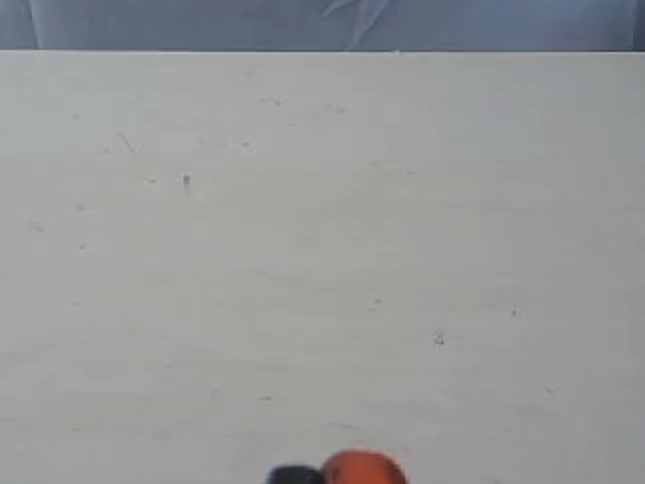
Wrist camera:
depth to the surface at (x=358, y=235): 488 millimeters.
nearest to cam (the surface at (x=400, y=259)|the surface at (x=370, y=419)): The surface at (x=370, y=419).
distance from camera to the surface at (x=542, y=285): 453 millimeters.
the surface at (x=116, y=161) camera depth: 549 millimeters.
